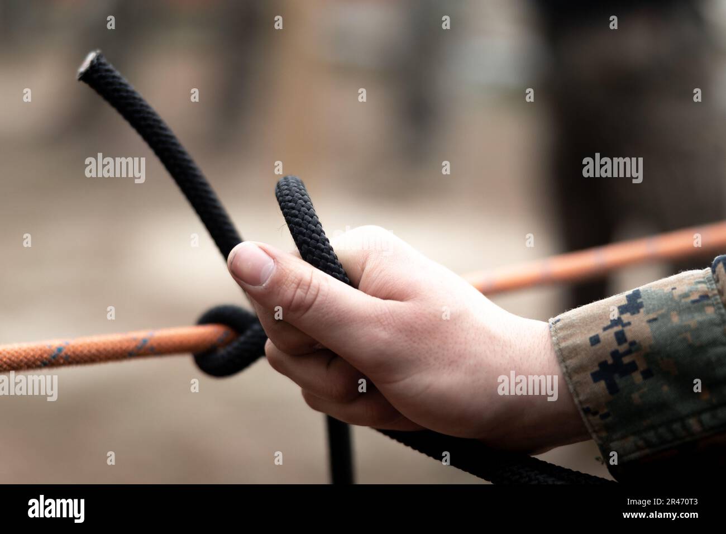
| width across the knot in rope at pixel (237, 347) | 27 mm |
